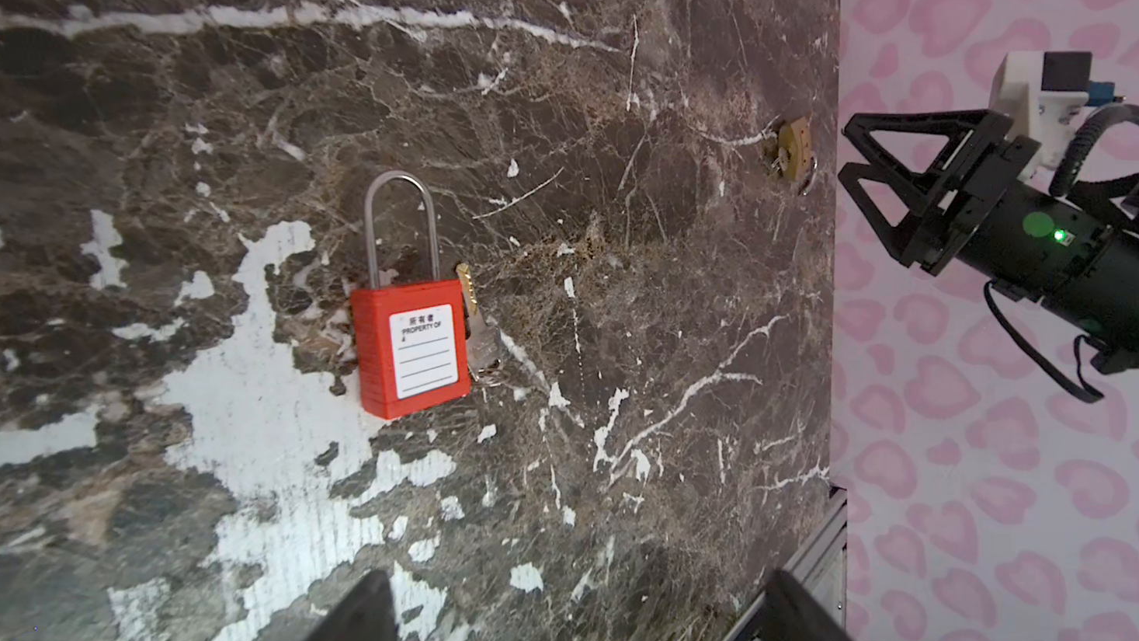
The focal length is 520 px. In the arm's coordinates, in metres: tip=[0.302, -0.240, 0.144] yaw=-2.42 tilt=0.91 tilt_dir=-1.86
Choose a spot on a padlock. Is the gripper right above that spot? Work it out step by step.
Padlock: pixel (409, 319)
Where the gripper would land: (282, 447)
Gap right in the image ~ 0.037 m
Gap up in the image ~ 0.042 m
Image right, in the arm's axes = (cos(yaw), sin(yaw)) = (cos(-2.42), sin(-2.42)) = (-0.751, -0.661)
Image up, in the arm's axes = (-sin(yaw), cos(yaw)) = (0.661, -0.751)
Move = gap right * image right + gap up * image up = 0.037 * (-0.751, -0.661) + 0.042 * (0.661, -0.751) = (0.000, -0.056) m
New position = tip + move = (0.302, -0.240) + (0.000, -0.056) = (0.302, -0.296) m
Length of the move = sqrt(0.000**2 + (-0.056)**2) = 0.056 m
Lined up (within 0.02 m)? 0.056 >= 0.02, so no
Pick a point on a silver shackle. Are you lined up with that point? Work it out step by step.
Silver shackle: pixel (394, 174)
Where the gripper would land: (282, 447)
Gap right in the image ~ 0.035 m
Gap up in the image ~ 0.093 m
Image right, in the arm's axes = (cos(yaw), sin(yaw)) = (cos(-2.42), sin(-2.42)) = (-0.751, -0.661)
Image up, in the arm's axes = (-sin(yaw), cos(yaw)) = (0.661, -0.751)
Move = gap right * image right + gap up * image up = 0.035 * (-0.751, -0.661) + 0.093 * (0.661, -0.751) = (0.035, -0.093) m
New position = tip + move = (0.302, -0.240) + (0.035, -0.093) = (0.337, -0.333) m
Length of the move = sqrt(0.035**2 + (-0.093)**2) = 0.099 m
Lined up (within 0.02 m)? 0.099 >= 0.02, so no
